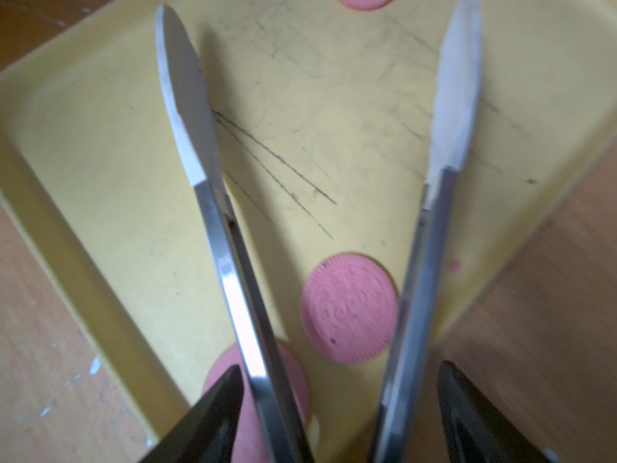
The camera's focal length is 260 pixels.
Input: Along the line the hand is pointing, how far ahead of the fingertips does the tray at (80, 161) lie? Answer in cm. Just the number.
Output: 6.3
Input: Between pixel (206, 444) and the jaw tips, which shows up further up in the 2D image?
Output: the jaw tips
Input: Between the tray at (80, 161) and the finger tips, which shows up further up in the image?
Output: the tray at (80, 161)
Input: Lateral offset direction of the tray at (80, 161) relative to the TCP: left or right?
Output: left
